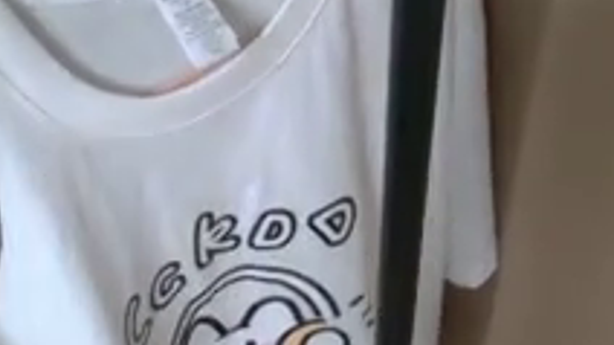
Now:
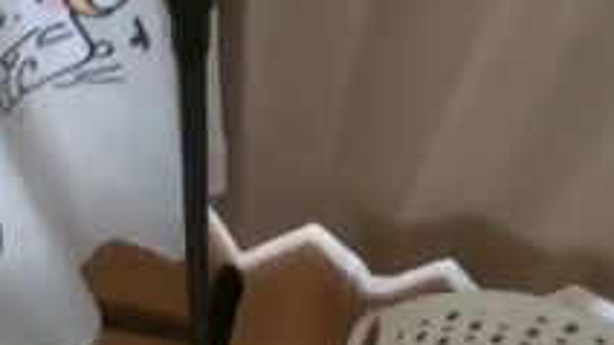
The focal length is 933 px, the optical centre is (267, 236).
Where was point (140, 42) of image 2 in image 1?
out of view
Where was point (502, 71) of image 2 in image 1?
out of view
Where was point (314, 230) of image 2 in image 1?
out of view
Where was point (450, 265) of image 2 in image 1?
out of view
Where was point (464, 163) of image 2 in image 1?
out of view
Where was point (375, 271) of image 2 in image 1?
out of view
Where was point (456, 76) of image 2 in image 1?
out of view
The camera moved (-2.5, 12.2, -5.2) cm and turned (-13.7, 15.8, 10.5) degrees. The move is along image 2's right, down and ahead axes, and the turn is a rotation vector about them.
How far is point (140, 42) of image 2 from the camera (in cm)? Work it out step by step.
Match in image 1: out of view, so can't triangulate
Depth by eye ≈ 77.9 cm
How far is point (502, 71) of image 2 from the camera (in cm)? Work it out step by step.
Match in image 1: out of view, so can't triangulate
Depth by eye ≈ 97.1 cm
